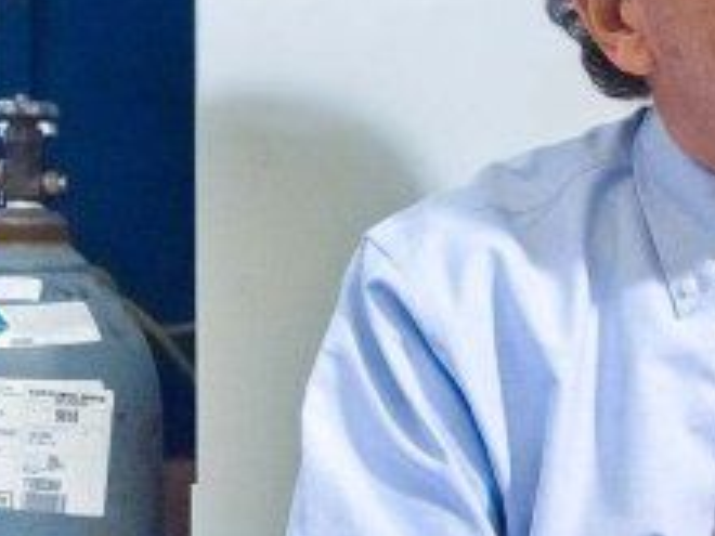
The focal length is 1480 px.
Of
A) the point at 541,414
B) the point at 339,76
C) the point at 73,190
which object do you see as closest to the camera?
the point at 541,414

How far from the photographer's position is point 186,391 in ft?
5.60

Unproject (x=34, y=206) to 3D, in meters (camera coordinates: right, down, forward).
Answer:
(-0.30, -0.06, 1.40)

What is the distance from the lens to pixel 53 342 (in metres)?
1.33

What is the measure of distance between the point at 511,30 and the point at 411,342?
337mm

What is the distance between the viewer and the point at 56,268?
54.7 inches

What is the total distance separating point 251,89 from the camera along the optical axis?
1247 mm

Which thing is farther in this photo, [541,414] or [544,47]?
[544,47]

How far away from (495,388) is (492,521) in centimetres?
9

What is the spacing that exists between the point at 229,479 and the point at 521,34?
0.45 meters

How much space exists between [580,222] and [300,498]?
289 millimetres

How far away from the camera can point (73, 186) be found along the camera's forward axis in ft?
5.65

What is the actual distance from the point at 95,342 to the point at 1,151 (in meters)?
0.21

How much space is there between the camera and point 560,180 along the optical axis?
1128 mm

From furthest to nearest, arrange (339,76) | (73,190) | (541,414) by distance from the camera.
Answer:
(73,190) > (339,76) > (541,414)

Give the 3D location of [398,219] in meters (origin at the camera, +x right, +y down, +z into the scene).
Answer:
(0.03, -0.04, 1.11)

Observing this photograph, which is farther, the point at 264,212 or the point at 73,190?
the point at 73,190

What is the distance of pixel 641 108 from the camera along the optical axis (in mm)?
1203

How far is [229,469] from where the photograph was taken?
127cm

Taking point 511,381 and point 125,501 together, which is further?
point 125,501

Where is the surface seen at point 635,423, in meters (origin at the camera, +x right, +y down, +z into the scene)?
(0.19, 0.11, 1.04)

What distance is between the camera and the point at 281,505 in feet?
4.16

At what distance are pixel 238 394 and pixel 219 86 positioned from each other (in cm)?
26
